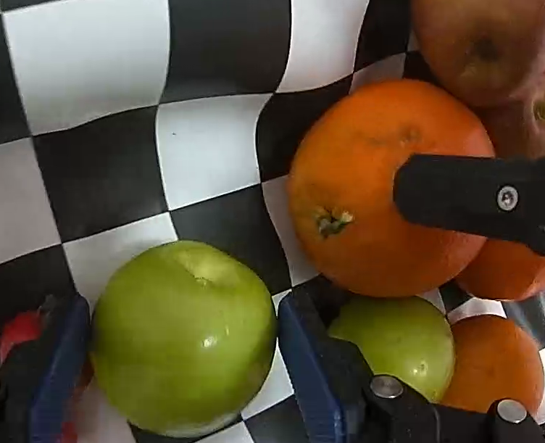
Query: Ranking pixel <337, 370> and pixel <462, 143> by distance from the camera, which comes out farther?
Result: pixel <462, 143>
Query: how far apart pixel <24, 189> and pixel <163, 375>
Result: 6.3 cm
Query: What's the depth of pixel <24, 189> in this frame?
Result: 10.7 cm
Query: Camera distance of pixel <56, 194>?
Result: 11.3 cm
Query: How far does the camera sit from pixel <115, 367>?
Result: 11.0 cm
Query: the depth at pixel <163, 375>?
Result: 10.7 cm
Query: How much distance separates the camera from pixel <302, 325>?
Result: 11.1 cm
